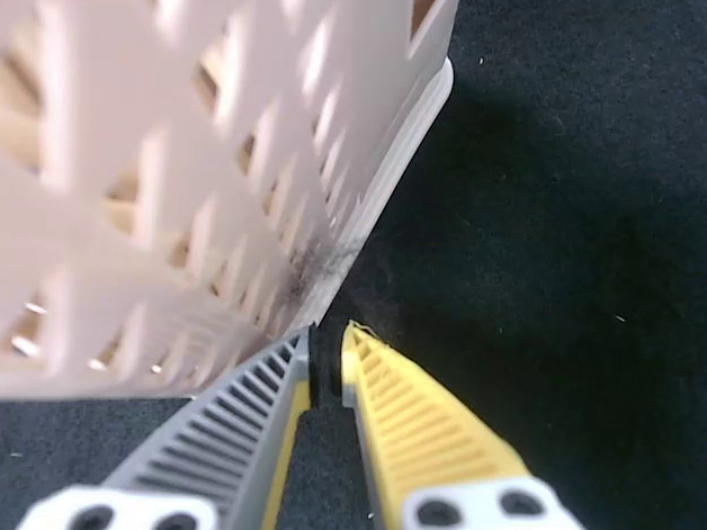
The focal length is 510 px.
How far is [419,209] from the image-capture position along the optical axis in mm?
171

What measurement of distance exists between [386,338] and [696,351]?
3.63 inches

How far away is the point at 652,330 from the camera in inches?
6.23

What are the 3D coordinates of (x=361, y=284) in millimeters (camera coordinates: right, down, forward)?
(3, 6, 165)

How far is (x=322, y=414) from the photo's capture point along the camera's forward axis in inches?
6.11

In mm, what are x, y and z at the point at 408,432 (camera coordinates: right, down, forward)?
(10, 30, 94)

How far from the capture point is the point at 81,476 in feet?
0.503

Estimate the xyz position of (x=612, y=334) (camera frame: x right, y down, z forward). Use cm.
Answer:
(7.9, 2.1, 15.8)

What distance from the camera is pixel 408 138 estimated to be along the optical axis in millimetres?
173

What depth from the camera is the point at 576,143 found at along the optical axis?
17.5 centimetres

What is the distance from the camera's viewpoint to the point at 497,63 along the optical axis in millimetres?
184

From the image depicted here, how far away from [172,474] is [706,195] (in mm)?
176

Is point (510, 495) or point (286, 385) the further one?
point (286, 385)

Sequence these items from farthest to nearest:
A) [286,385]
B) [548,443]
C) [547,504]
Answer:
[548,443] > [286,385] > [547,504]

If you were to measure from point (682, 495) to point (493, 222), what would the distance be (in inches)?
3.72

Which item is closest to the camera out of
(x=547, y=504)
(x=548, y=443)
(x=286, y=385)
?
(x=547, y=504)

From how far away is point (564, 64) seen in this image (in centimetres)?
18.3

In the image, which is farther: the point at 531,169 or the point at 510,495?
the point at 531,169

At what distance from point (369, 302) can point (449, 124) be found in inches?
2.71

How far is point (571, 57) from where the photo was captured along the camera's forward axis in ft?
0.601

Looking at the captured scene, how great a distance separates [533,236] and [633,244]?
0.031 m

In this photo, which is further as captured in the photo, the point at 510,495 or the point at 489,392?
the point at 489,392

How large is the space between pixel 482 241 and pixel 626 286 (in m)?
0.045
